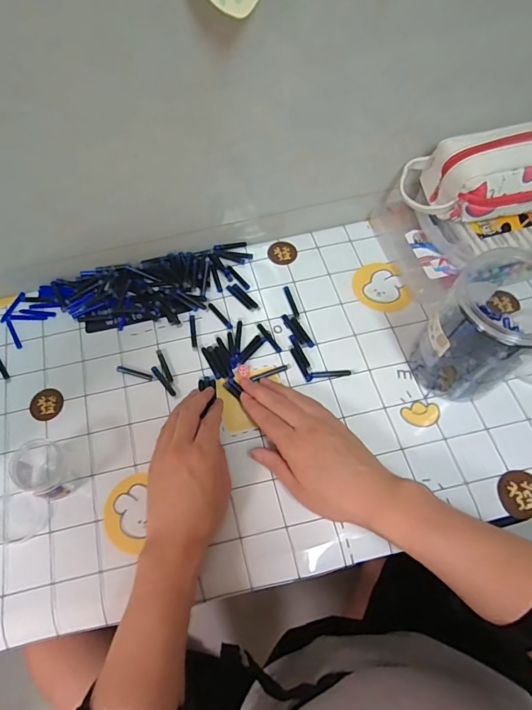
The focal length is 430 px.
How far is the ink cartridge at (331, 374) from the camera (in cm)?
51.1
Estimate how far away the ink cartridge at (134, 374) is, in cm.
52.0
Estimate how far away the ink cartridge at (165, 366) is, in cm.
52.4
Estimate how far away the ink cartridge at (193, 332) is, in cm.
55.9
